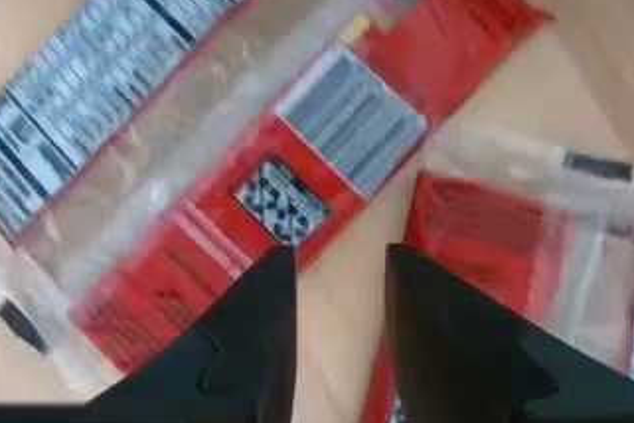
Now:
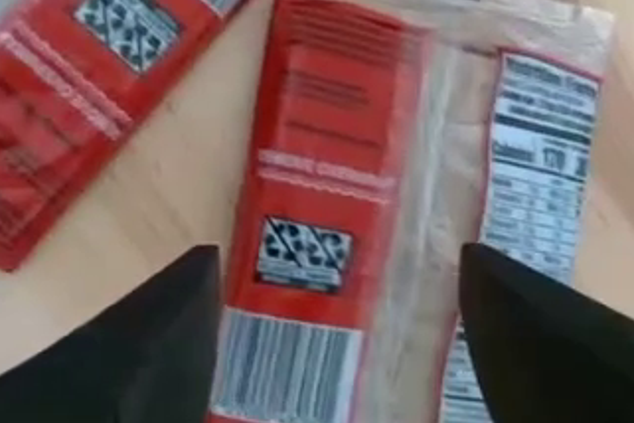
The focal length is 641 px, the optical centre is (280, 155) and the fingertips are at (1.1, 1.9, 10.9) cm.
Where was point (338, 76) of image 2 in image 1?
[474, 259]
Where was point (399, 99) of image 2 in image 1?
[535, 284]
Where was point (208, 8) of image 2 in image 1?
[353, 191]
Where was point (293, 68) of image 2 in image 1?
[430, 248]
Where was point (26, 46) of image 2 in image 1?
[194, 224]
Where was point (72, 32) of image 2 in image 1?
[232, 212]
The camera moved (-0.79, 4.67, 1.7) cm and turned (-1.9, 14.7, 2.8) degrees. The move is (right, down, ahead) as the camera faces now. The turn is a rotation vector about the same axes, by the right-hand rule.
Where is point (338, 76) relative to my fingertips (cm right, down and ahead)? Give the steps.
Same point in image 1: (474, 259)
Lens distortion: small
Without the rotation = (474, 259) rotated by (1.9, -14.7, -2.8) degrees = (308, 228)
Parallax in y = 228 - 76 = 152 px
Pixels from centre = 228 - 155 = 73 px
Depth = (focal length * move down - pixels from centre * move ahead) / parallax = (641 * 4.67 - 73 * 1.7) / 152 = (2993.47 - 124.1) / 152 = 2869.37 / 152 = 18.9 cm
Right of the camera = (x - centre x) * depth / focal length = (338 - 280) * 18.9 / 641 = 1.7 cm
Down from the camera = (y - centre y) * depth / focal length = (76 - 155) * 18.9 / 641 = -2.3 cm
From the fingertips = (right, down, depth) - fingertips = (1.7, -2.3, 18.9) - (1.1, 1.9, 10.9) = (0.6, -4.2, 8.0) cm
Between the fingers? no
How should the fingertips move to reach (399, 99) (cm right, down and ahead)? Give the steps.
Same point in image 1: (535, 284)
Lens distortion: small
Without the rotation = (535, 284) rotated by (1.9, -14.7, -2.8) degrees = (363, 246)
Parallax in y = 246 - 99 = 147 px
Pixels from centre = 246 - 155 = 91 px
Depth = (focal length * move down - pixels from centre * move ahead) / parallax = (641 * 4.67 - 91 * 1.7) / 147 = (2993.47 - 154.7) / 147 = 2838.77 / 147 = 19.3 cm
Right of the camera = (x - centre x) * depth / focal length = (399 - 280) * 19.3 / 641 = 3.6 cm
Down from the camera = (y - centre y) * depth / focal length = (99 - 155) * 19.3 / 641 = -1.7 cm
From the fingertips = (right, down, depth) - fingertips = (3.6, -1.7, 19.3) - (1.1, 1.9, 10.9) = (2.5, -3.6, 8.4) cm
Between the fingers? no
